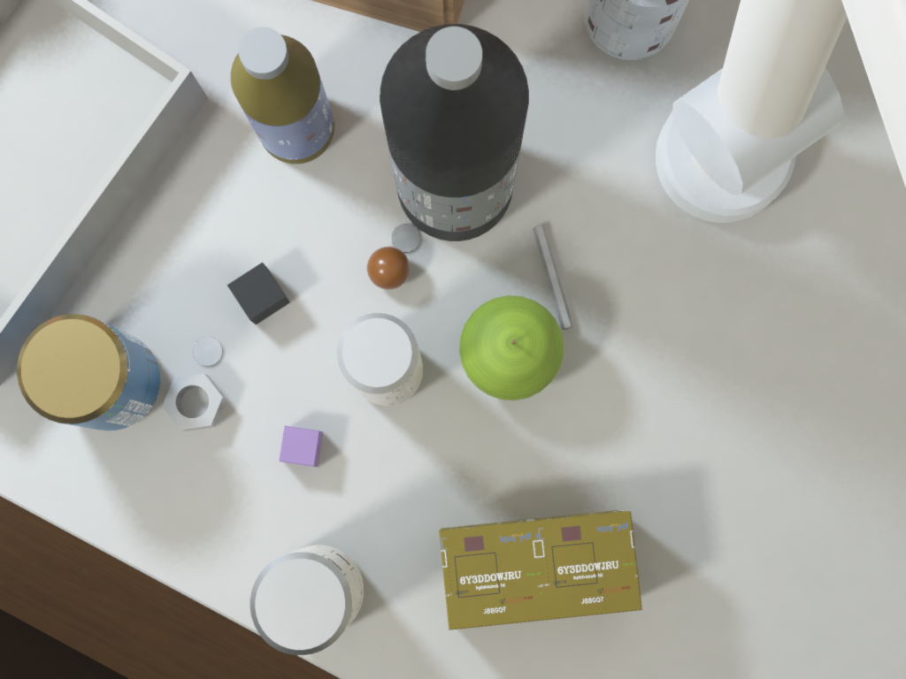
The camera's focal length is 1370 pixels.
In the comparison between the spot at pixel 233,306 and the bottle seen at 454,128, the closer to the camera is the bottle seen at 454,128.
In the comparison between the spot at pixel 510,196 and the spot at pixel 103,600, the closer to the camera is the spot at pixel 510,196.
In the comparison between the spot at pixel 618,427 and the can seen at 306,599, the closer to the camera is the can seen at 306,599.
Seen from the camera, the ball seen at 388,268 lies at a depth of 0.996 meters.
The distance from the camera to the spot at pixel 319,101 is 0.942 meters.
From where the picture was taken, the spot at pixel 838,66 is about 1.045 meters away.
